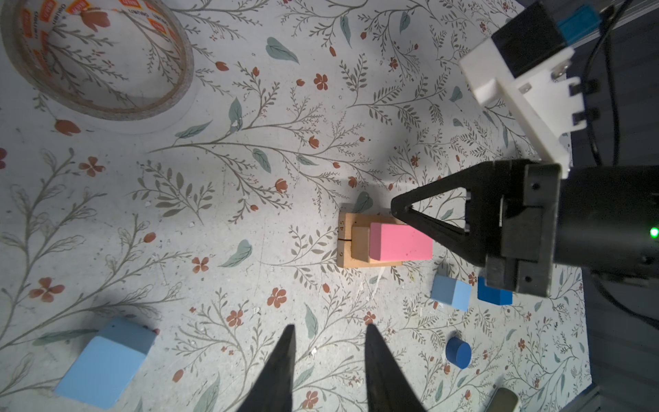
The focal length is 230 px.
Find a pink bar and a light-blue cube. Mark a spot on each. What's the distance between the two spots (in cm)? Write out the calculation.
Pink bar: at (399, 242), depth ≈ 19.5 cm
Light-blue cube: at (101, 372), depth ≈ 13.0 cm
Gap across the image ≈ 19.7 cm
Depth gap = 19.5 - 13.0 = 6.5 cm
Distance = √(gap across the image² + depth gap²) = √(19.7² + 6.5²) = 20.7 cm
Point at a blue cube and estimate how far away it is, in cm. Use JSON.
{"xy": [497, 296], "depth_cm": 30.9}
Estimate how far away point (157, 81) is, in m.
0.174
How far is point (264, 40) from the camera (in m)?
0.213
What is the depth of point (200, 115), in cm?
18.6
